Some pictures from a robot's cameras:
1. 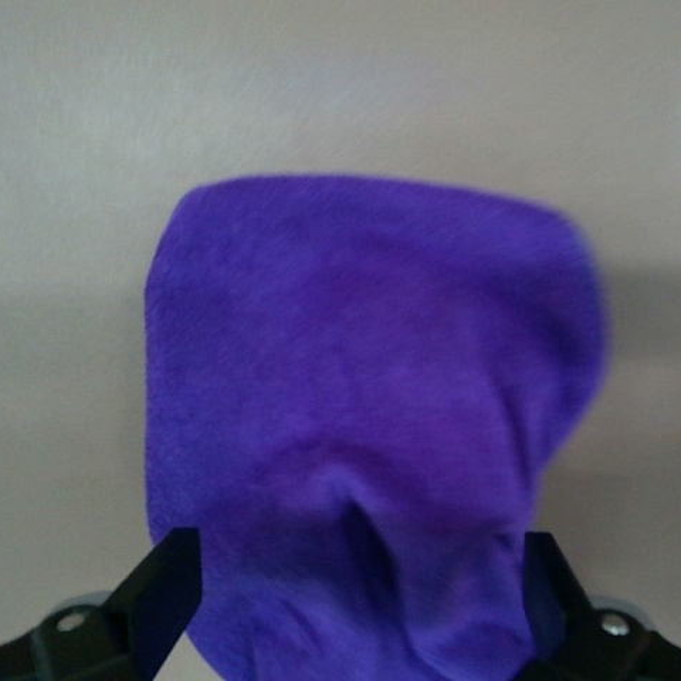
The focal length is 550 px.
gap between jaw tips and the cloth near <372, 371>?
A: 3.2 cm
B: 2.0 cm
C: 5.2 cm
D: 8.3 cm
C
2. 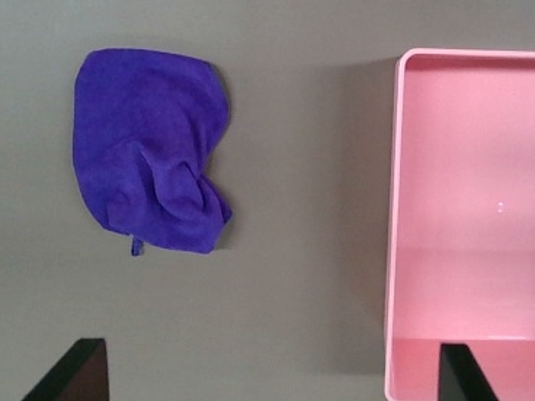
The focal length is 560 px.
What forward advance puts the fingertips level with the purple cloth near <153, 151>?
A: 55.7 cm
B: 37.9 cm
B
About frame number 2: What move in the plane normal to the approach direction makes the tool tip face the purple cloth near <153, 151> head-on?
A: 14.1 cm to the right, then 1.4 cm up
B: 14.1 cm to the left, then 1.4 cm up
B
